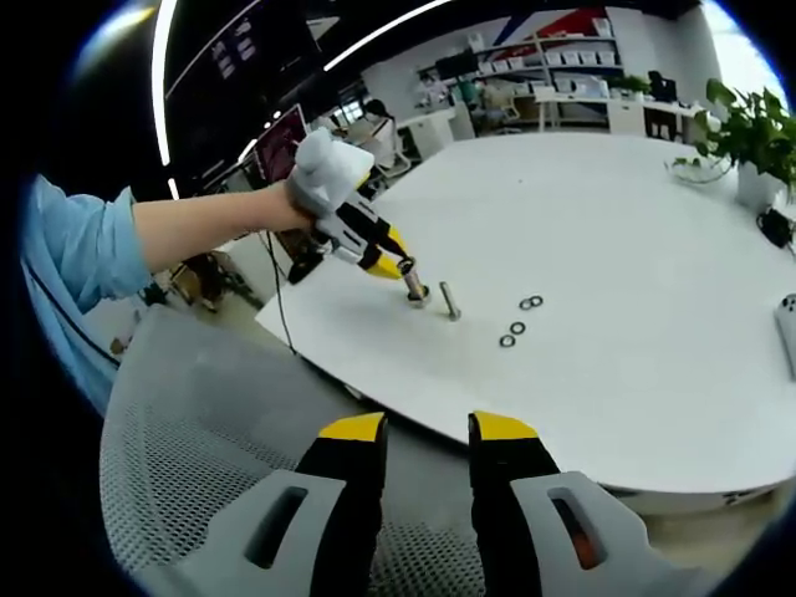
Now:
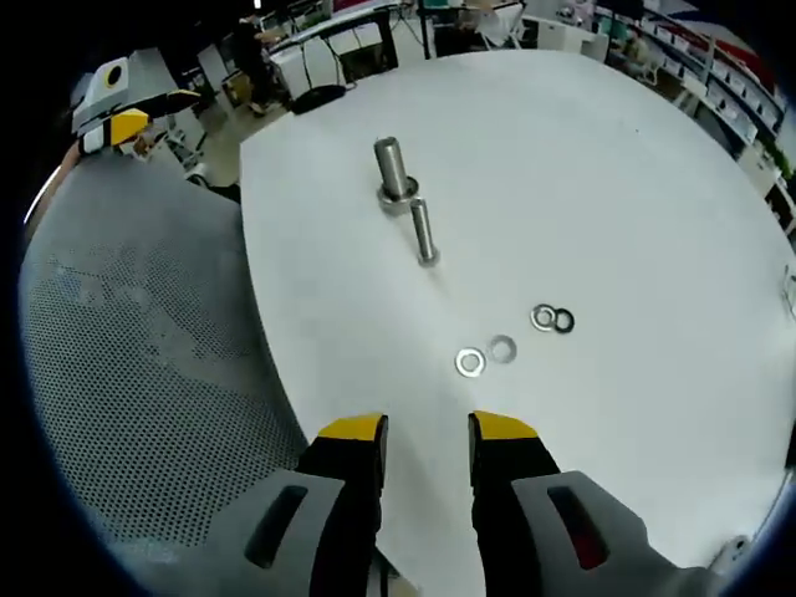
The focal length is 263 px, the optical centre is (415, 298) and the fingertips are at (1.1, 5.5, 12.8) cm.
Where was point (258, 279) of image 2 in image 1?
[350, 380]
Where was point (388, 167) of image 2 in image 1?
[410, 280]
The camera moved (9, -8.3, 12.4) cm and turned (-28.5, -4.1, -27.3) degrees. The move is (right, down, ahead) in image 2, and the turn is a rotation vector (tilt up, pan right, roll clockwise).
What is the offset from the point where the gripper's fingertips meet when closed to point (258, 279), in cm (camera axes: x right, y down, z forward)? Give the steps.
Match in image 1: (350, 380)
Lens distortion: too large to triangulate
Estimated depth ~ 22.2 cm
Right of the camera ~ -15.3 cm
Down from the camera ~ -1.8 cm
From the fingertips = (right, down, depth) - fingertips = (-15.3, -1.8, 22.2) - (1.1, 5.5, 12.8) = (-16.4, -7.3, 9.4) cm
Would closing now pinch that exact spot? no
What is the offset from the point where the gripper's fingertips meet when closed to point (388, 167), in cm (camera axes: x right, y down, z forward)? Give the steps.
Match in image 1: (410, 280)
Lens distortion: small
Corrected for the turn = (410, 280) rotated by (28.5, 4.1, 27.3) degrees = (475, 141)
Disparity in x = 475 - 388 = 87 px
Pixels from centre = 475 - 415 = 60 px
Depth = (focal length * move right - pixels from centre * move ahead) / disparity = (263 * 9 - 60 * 12.4) / 87 = (2367 - 744) / 87 = 1623 / 87 = 18.7 cm
Right of the camera ~ -2.1 cm
Down from the camera ~ -10.2 cm
From the fingertips = (right, down, depth) - fingertips = (-2.1, -10.2, 18.7) - (1.1, 5.5, 12.8) = (-3.2, -15.7, 5.9) cm
Would closing now pinch that exact spot? no
